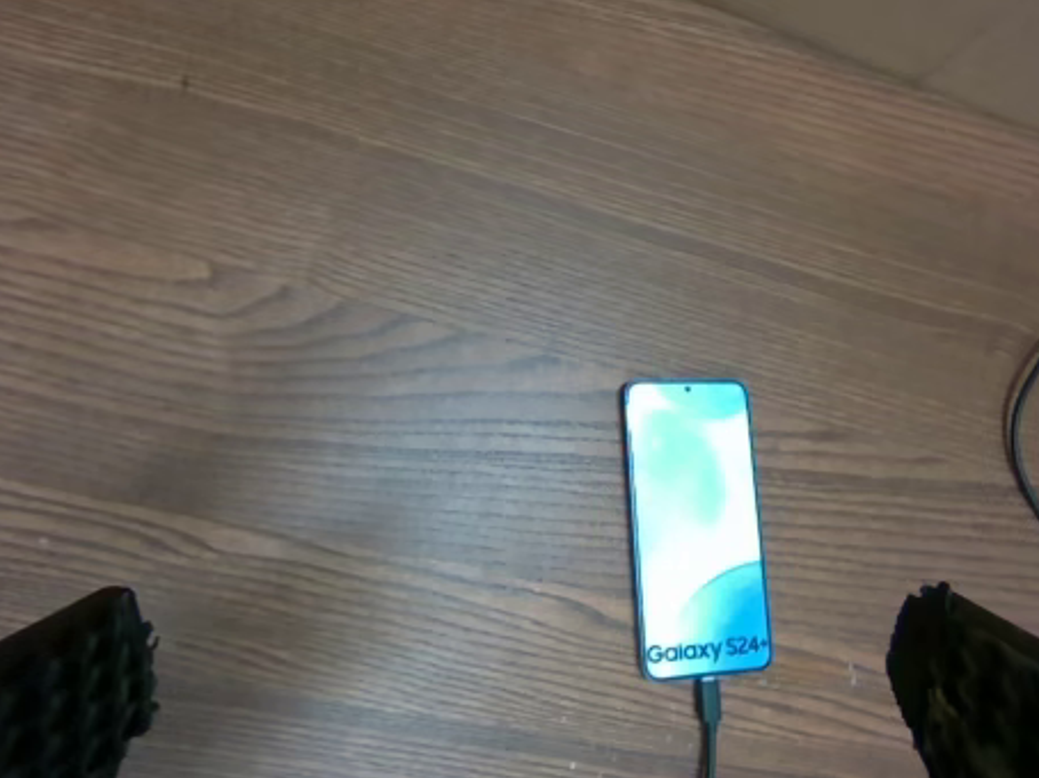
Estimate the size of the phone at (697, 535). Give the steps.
True size ~ 15.7 cm
Opposite edges: (685, 381), (708, 676)
Size in the image = sqrt((708 - 685)**2 + (676 - 381)**2) = 296 px
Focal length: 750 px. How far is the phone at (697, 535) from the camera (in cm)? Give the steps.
Depth = focal length * true size / size in the image = 750 * 15.7 / 296 = 39.8 cm
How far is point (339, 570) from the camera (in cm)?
36.2
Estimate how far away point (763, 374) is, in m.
0.441
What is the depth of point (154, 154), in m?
0.376
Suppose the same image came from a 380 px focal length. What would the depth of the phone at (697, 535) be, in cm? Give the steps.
Depth = focal length * true size / size in the image = 380 * 15.7 / 296 = 20.2 cm
